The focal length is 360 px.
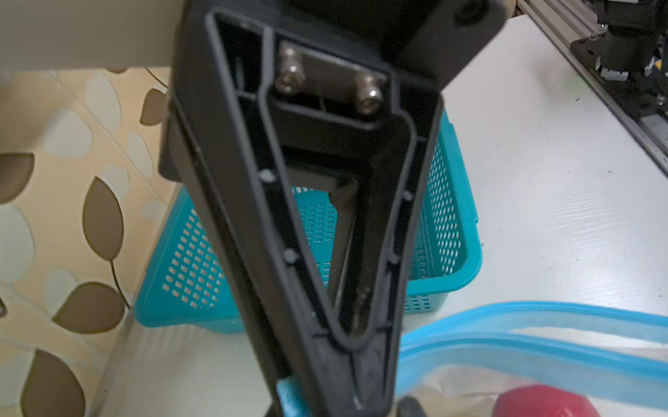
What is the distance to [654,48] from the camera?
0.478 meters

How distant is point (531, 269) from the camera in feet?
1.278

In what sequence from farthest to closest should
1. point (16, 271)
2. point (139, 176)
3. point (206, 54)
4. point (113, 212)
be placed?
1. point (139, 176)
2. point (113, 212)
3. point (16, 271)
4. point (206, 54)

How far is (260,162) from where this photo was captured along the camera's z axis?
0.073 meters

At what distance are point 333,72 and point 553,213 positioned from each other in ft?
1.407

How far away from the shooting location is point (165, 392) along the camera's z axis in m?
0.431

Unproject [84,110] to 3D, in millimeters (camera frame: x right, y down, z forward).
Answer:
(-373, -137, 557)

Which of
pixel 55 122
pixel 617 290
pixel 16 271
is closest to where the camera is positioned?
pixel 617 290

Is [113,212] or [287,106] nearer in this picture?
[287,106]

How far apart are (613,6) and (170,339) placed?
0.696 meters

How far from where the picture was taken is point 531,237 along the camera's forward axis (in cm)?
41.2

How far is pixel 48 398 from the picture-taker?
1.391ft

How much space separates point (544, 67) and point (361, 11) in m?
0.640

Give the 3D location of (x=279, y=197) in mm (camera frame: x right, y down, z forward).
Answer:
(-11, -2, 73)

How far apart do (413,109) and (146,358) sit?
1.640 ft

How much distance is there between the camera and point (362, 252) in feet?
0.296

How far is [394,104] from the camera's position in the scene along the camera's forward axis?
90 millimetres

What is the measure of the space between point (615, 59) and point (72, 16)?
0.640 metres

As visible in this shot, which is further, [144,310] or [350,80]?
[144,310]

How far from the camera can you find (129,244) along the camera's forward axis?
1.914 ft

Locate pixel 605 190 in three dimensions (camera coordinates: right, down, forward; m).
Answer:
(0.326, -0.021, 0.420)

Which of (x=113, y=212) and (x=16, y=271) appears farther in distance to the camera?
(x=113, y=212)
